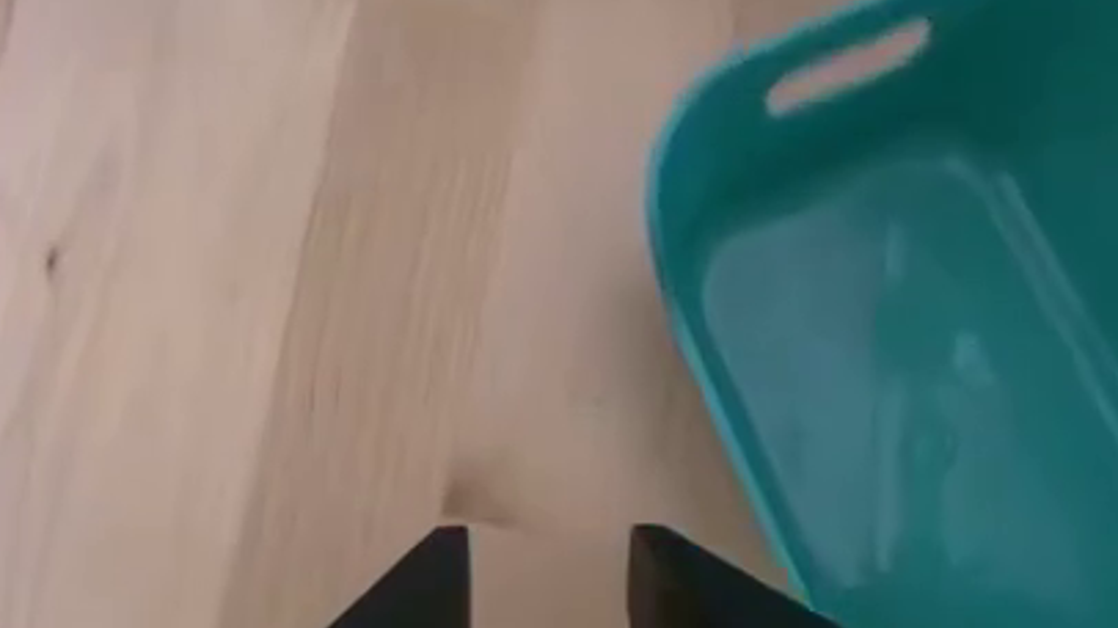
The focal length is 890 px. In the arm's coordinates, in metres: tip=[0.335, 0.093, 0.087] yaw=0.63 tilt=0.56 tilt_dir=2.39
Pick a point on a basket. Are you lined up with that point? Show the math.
Basket: at (948, 342)
Spot straight below the gripper: (576, 586)
Offset right in the picture ≈ 0.082 m
Offset up in the picture ≈ 0.054 m
Picture right, in the arm's axes = (cos(yaw), sin(yaw)) = (cos(0.63), sin(0.63)) = (0.808, 0.589)
Picture up, in the arm's axes = (-sin(yaw), cos(yaw)) = (-0.589, 0.808)
Move = offset right · picture right + offset up · picture up = 0.082 · (0.808, 0.589) + 0.054 · (-0.589, 0.808) = (0.034, 0.092) m
Goal = tip + move = (0.335, 0.093) + (0.034, 0.092) = (0.369, 0.185) m
Distance to move = √(0.034² + 0.092²) = 0.098 m
Lined up (within 0.02 m)? 0.098 ≥ 0.02, so no
